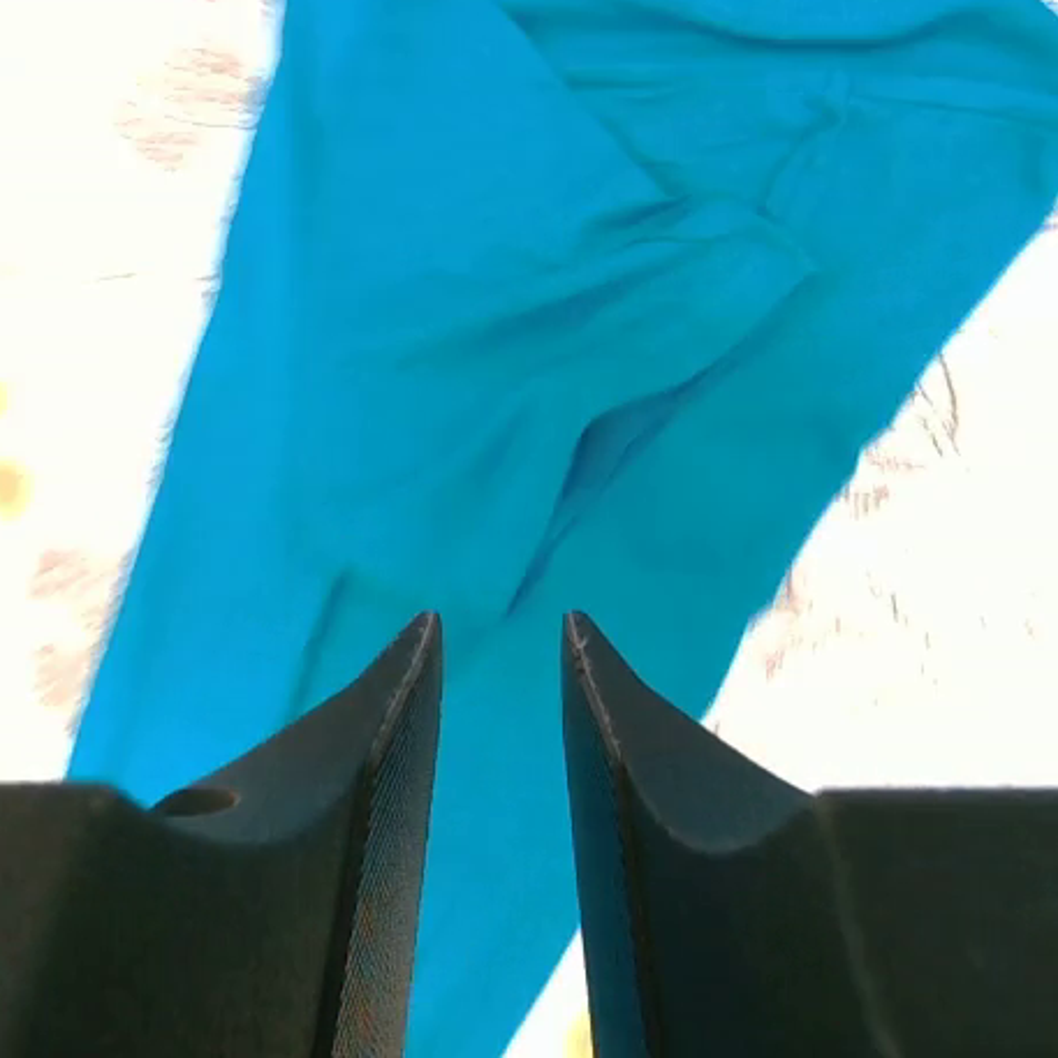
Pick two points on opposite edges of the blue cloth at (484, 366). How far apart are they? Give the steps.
Real size ≈ 23.6 cm
Opposite edges: (236, 204), (786, 564)
Apparent size = √((786 - 236)² + (564 - 204)²) = 657 px
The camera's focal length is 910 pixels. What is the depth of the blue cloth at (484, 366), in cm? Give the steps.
Distance from the camera = focal length · real size / apparent size = 910 · 23.6 / 657 = 32.7 cm
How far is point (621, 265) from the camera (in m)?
0.291
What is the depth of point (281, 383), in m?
0.334
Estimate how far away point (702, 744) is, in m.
0.091
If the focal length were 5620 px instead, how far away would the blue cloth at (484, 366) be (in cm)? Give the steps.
Distance from the camera = focal length · real size / apparent size = 5620 · 23.6 / 657 = 201.9 cm
